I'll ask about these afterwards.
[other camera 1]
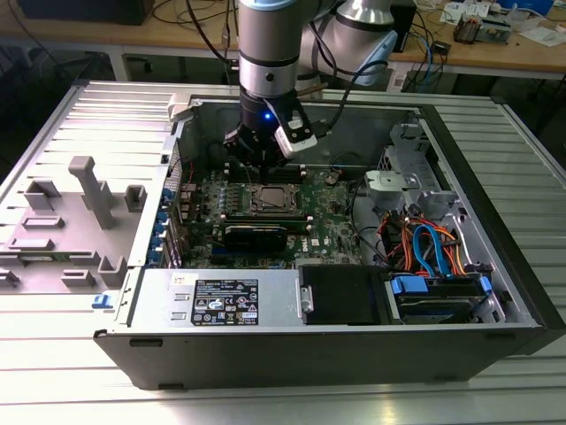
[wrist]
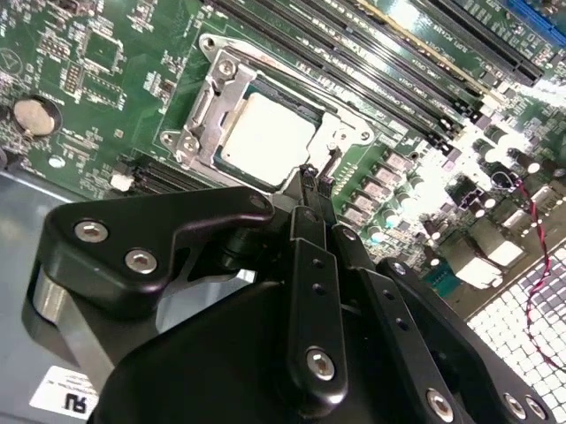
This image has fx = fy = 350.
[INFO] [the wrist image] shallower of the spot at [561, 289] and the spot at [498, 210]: The spot at [561, 289].
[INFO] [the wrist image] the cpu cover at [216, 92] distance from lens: 17.8 cm.
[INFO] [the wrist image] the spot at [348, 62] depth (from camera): 17.1 cm.
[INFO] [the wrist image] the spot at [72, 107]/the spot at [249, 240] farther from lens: The spot at [72, 107].
